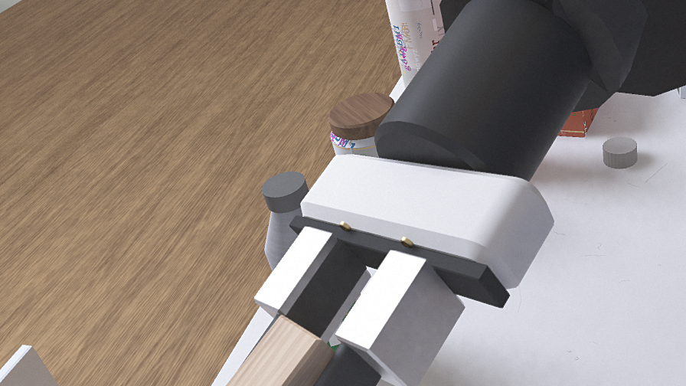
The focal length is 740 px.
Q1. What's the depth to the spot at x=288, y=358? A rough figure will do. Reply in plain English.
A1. I'd estimate 0.24 m.

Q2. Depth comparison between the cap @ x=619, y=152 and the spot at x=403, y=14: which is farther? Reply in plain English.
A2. The spot at x=403, y=14, I'd say.

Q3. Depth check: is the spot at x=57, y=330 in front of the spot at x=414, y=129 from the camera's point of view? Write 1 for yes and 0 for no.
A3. 0

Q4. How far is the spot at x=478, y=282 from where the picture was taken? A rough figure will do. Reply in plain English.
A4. It's 0.23 m away.

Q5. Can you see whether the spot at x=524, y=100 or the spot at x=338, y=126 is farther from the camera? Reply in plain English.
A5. That's the spot at x=338, y=126.

